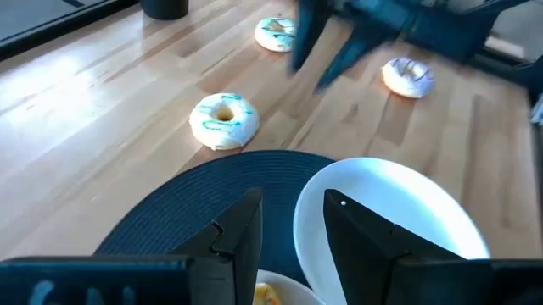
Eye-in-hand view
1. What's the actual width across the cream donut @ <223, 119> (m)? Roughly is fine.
Roughly 0.08m.
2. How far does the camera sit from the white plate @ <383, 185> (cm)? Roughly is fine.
The depth is 34cm.
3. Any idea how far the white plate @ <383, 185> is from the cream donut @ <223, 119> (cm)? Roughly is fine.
Estimated: 22cm.
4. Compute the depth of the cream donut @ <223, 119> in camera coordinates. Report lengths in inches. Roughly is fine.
14in from the camera.
